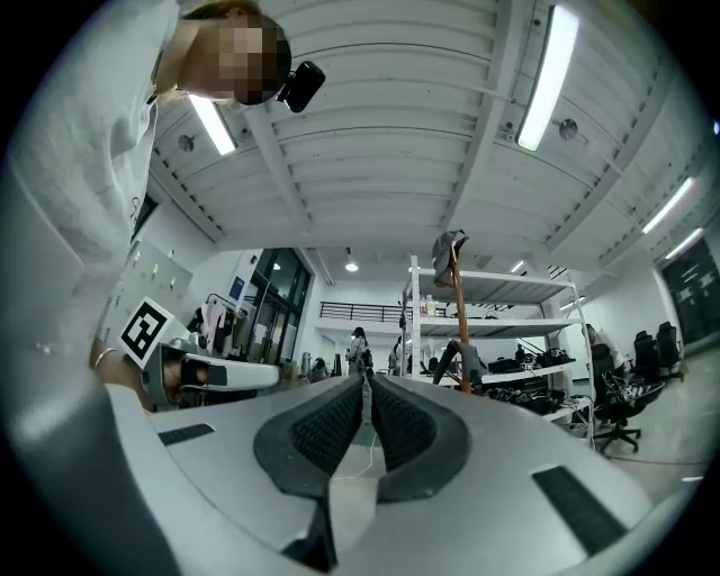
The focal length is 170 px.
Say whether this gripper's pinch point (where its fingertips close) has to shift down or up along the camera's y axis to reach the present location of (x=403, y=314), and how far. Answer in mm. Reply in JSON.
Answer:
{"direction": "down", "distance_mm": 216}

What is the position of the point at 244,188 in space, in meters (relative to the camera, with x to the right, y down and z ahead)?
(-1.544, -1.319, 1.764)

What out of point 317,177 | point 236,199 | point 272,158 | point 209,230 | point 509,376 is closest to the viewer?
point 509,376

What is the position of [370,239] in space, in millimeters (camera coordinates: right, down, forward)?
(108, -667, 2206)

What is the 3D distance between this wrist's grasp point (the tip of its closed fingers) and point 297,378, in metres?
6.333

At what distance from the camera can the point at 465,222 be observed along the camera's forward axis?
2003 millimetres

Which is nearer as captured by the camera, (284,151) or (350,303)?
(284,151)

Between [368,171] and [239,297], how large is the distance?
3.445 meters

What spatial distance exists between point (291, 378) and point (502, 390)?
18.259ft

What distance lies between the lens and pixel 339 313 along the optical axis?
6059 mm

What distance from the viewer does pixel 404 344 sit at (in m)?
1.661

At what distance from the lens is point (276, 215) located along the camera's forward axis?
7.237 feet

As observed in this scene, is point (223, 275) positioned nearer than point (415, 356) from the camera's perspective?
No

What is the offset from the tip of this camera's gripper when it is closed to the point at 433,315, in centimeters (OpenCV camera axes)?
(53.6, 14.5, 109.3)

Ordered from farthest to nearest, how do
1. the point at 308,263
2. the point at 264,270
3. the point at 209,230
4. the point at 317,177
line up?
the point at 308,263 > the point at 264,270 > the point at 209,230 > the point at 317,177

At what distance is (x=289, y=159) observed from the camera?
1.468 meters

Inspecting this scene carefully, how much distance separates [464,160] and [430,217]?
0.837 metres

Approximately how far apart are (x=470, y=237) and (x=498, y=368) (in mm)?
1828

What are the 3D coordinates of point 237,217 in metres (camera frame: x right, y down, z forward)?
(-2.000, -1.145, 2.243)

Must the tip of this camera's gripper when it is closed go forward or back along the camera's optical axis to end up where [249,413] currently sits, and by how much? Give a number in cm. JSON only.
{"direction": "back", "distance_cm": 5.5}

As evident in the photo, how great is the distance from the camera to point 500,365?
1265mm

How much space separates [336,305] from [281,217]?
14.052 ft

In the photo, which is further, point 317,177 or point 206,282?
point 206,282

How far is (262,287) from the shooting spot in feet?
14.169

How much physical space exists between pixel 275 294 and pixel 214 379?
17.330 ft

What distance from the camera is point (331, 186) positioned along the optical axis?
5.852ft

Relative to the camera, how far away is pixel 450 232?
0.760 m
